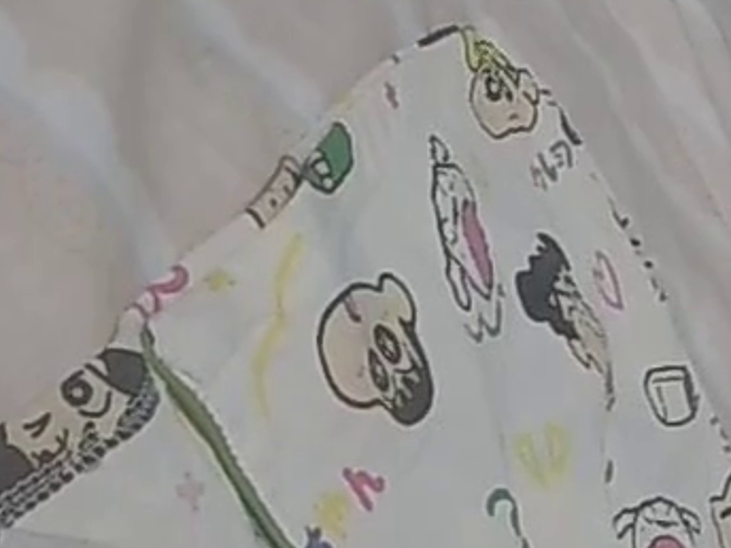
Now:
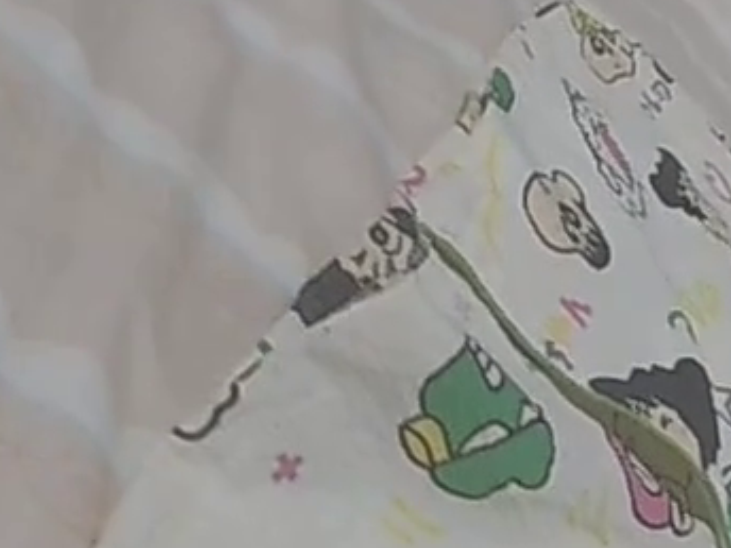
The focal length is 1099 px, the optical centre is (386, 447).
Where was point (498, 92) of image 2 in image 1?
[326, 161]
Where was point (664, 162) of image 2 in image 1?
[541, 254]
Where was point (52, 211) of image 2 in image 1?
out of view
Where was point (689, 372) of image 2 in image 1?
out of view
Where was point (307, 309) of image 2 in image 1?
out of view
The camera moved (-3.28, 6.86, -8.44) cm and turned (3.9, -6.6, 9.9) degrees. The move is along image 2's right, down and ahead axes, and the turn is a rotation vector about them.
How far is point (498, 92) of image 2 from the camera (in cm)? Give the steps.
In image 1: (326, 161)
Lens distortion: too large to triangulate
Depth ≈ 36.8 cm
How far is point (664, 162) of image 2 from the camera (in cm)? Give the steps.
In image 1: (541, 254)
Lens distortion: too large to triangulate
Depth ≈ 44.7 cm
